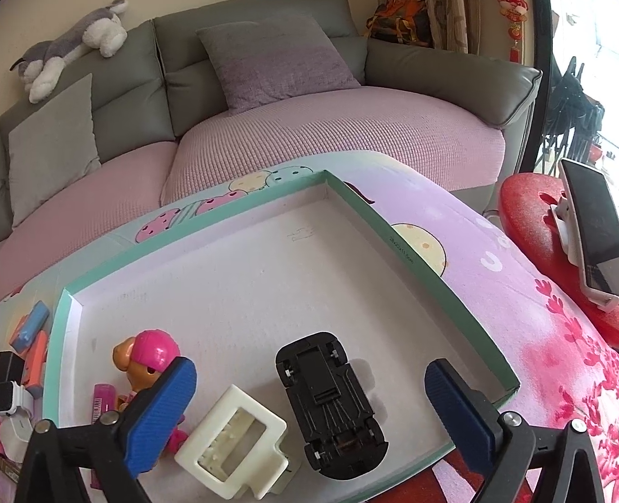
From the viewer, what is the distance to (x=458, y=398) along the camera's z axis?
0.242 feet

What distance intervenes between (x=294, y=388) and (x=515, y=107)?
80.3 cm

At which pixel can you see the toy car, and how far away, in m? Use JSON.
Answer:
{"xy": [329, 403], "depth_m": 0.112}

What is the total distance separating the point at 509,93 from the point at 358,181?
0.604 meters

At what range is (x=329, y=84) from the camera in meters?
0.720

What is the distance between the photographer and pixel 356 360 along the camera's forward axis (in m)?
0.149

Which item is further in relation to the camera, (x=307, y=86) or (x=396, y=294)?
(x=307, y=86)

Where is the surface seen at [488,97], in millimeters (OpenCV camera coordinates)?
(456, -412, 524)

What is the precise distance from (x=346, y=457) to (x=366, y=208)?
6.63 inches

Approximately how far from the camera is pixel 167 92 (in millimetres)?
745

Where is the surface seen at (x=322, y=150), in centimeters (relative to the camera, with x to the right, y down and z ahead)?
(2.1, -16.6, 43.0)

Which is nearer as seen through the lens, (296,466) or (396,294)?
(296,466)

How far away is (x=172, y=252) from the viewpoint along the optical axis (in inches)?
9.13

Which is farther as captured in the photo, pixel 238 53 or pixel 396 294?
pixel 238 53

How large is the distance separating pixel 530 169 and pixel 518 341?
118.1cm

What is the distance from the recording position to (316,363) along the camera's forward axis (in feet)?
0.409

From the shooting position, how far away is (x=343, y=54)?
843mm

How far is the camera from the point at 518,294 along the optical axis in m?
0.159

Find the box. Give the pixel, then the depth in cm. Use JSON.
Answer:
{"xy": [371, 216], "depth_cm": 20.5}
